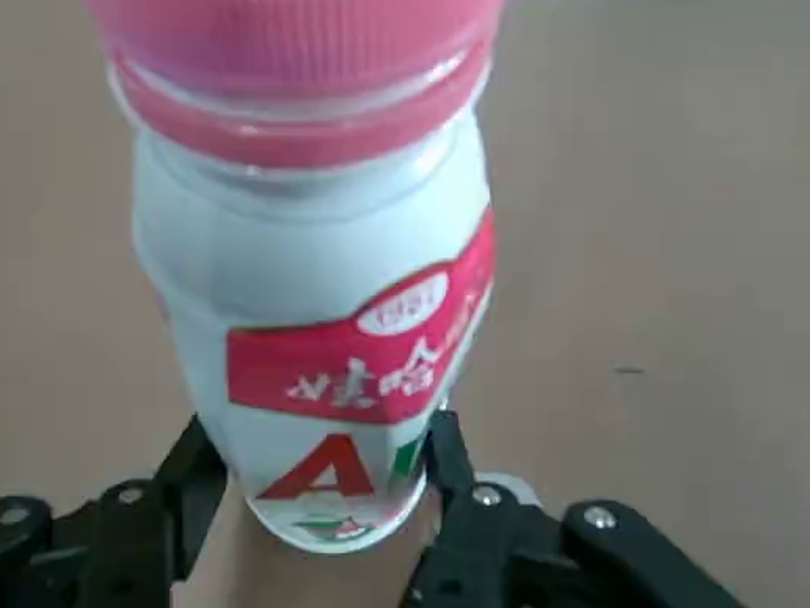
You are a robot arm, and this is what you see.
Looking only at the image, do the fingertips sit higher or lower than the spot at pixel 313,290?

In the image, the fingertips appear lower than the spot at pixel 313,290.

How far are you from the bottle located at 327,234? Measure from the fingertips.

The straight-line distance between the gripper tips and the bottle located at 327,234 is 10.0 cm.

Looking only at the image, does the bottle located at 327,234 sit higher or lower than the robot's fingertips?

The bottle located at 327,234 is higher in the image.

